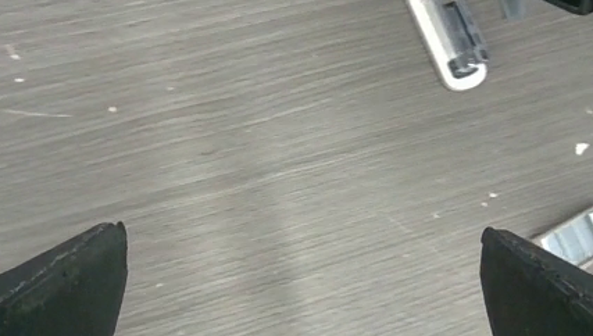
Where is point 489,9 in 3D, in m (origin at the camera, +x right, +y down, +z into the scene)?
(0.133, -0.109, 0.408)

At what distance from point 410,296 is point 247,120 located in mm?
148

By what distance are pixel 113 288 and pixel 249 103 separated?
24.2cm

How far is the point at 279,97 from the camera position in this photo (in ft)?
1.235

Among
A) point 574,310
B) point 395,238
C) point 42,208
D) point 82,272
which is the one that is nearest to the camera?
point 574,310

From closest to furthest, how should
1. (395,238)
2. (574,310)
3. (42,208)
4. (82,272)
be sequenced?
1. (574,310)
2. (82,272)
3. (42,208)
4. (395,238)

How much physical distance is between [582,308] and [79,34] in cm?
33.8

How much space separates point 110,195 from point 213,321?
9.5cm

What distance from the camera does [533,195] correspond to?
393 mm

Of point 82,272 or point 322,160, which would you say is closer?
point 82,272

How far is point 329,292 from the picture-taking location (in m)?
0.364

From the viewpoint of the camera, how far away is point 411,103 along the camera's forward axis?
1.276ft

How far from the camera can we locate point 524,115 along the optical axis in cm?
40.0

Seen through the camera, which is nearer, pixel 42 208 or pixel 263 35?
pixel 42 208

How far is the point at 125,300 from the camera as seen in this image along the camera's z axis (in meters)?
0.345

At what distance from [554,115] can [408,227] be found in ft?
0.429

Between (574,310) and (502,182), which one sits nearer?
(574,310)

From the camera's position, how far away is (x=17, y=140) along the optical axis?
0.349m

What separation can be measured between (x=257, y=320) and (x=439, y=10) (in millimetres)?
223

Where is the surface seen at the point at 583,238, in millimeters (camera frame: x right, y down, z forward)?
(190, 46, 389)

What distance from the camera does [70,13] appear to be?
14.34 inches

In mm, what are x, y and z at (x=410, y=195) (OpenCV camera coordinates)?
(73, 17, 380)

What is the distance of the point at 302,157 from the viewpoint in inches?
14.69
